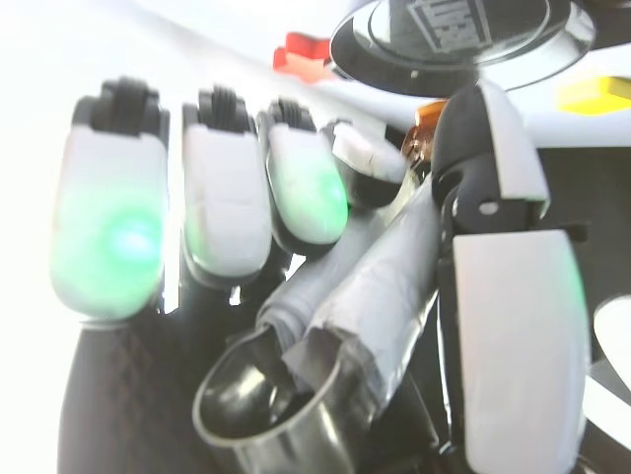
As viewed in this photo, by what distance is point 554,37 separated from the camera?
177 millimetres

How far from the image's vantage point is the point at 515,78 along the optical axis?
232 millimetres
